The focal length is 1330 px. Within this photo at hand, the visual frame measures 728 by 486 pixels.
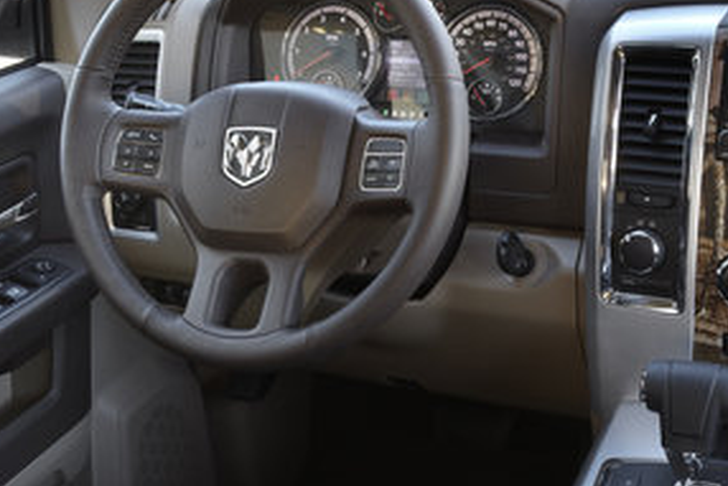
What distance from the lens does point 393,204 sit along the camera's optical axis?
62.1 inches

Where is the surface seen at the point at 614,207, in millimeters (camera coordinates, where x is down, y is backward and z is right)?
(-48, -1799, 340)

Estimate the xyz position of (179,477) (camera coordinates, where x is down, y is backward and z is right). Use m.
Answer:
(0.41, -2.34, -0.32)

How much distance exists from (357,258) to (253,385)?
2.63 feet

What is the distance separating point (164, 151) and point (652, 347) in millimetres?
717

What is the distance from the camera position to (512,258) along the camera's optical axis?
2015 millimetres

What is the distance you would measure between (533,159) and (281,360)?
62 centimetres

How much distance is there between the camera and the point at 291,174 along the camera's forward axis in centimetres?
159

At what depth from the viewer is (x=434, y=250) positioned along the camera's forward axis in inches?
59.6

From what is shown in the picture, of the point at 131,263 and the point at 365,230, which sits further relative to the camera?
the point at 131,263

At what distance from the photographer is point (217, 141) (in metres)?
1.64

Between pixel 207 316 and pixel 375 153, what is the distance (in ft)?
0.92

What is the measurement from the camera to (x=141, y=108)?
5.76 ft

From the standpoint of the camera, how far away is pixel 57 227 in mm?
2168

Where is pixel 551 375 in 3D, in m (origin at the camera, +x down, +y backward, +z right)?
(0.22, -2.18, 0.31)

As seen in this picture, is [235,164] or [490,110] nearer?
[235,164]

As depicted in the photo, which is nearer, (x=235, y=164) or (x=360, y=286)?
(x=235, y=164)

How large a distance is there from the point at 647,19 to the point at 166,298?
1.02 metres

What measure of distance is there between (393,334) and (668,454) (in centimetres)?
70

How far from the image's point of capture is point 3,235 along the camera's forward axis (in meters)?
2.05

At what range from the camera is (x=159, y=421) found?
228cm
